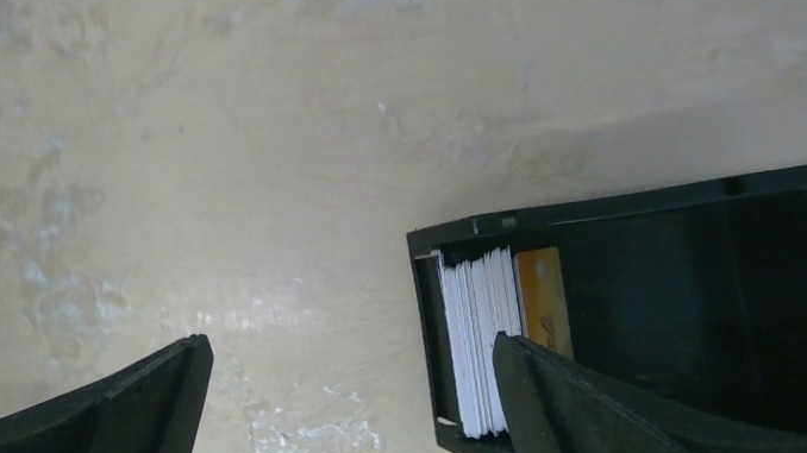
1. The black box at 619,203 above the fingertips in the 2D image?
yes
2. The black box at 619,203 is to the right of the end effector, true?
yes
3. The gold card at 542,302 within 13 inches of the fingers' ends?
yes
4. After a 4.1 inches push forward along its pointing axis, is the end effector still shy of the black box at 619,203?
no
